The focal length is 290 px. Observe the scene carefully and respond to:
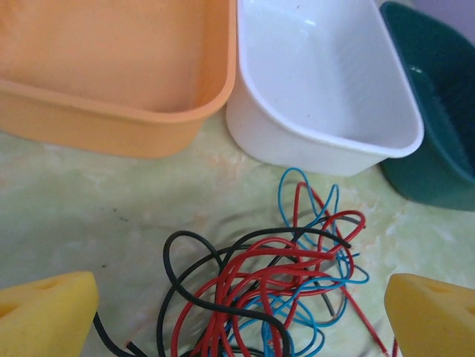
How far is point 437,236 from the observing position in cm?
28.1

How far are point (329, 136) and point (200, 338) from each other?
14.7cm

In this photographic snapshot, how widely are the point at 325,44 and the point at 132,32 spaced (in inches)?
8.86

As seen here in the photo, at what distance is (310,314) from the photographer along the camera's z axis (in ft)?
0.635

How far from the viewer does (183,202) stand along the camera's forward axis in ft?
0.671

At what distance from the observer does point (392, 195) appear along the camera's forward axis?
0.285 m

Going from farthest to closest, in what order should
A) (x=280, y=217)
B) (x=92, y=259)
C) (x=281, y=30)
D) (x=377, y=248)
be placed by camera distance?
(x=281, y=30), (x=377, y=248), (x=280, y=217), (x=92, y=259)

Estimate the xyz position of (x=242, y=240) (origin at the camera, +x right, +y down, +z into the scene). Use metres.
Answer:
(0.003, 0.042, 0.195)

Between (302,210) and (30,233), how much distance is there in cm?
18.6

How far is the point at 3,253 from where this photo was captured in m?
0.154

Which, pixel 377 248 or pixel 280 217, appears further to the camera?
pixel 377 248

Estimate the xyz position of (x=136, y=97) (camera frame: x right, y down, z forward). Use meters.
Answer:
(-0.078, -0.063, 0.225)

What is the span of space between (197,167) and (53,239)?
10.3 cm

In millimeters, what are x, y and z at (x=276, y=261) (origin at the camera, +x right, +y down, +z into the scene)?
(27, 57, 200)

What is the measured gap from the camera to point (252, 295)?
18.2cm

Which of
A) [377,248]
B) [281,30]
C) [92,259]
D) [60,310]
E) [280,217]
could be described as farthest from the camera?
[281,30]

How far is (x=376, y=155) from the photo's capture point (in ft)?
0.711

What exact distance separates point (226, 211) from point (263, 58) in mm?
177

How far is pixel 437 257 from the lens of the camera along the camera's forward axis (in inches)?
10.59

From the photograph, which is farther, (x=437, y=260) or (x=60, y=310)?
(x=437, y=260)

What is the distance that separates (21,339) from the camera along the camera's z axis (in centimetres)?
6.2

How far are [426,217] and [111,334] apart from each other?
0.292m

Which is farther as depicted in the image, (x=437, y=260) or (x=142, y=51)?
(x=437, y=260)
